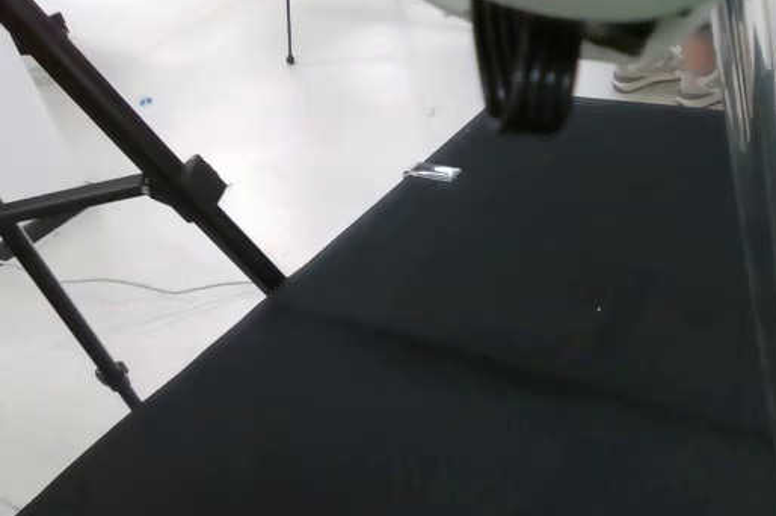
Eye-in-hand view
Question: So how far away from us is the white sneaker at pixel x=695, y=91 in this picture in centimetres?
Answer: 222.7 centimetres

